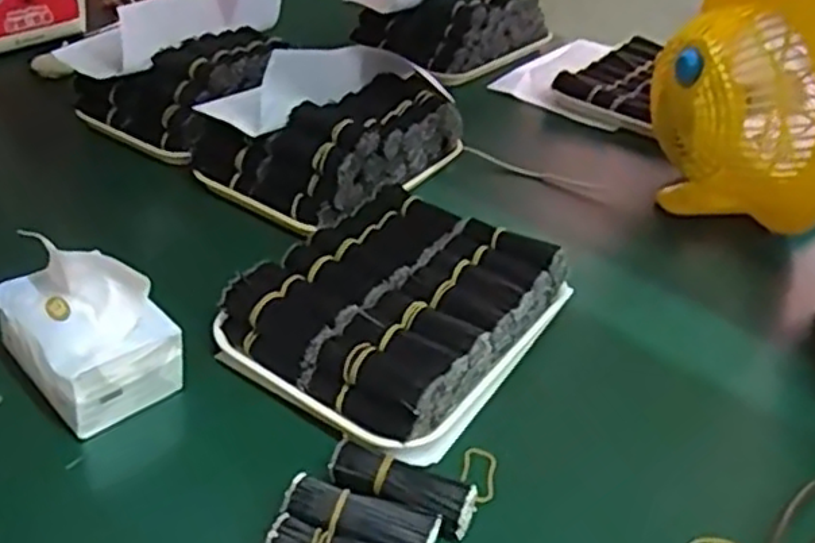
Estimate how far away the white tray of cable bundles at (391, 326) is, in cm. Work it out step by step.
Opposite edges: (237, 275), (478, 415)
Actual span ≈ 25.4 cm
Span in pixels = sqrt((478 - 237)^2 + (415 - 275)^2) = 279 px
Focal length ≈ 790 px
Depth = focal length * actual span / span in pixels = 790 * 25.4 / 279 = 71.9 cm
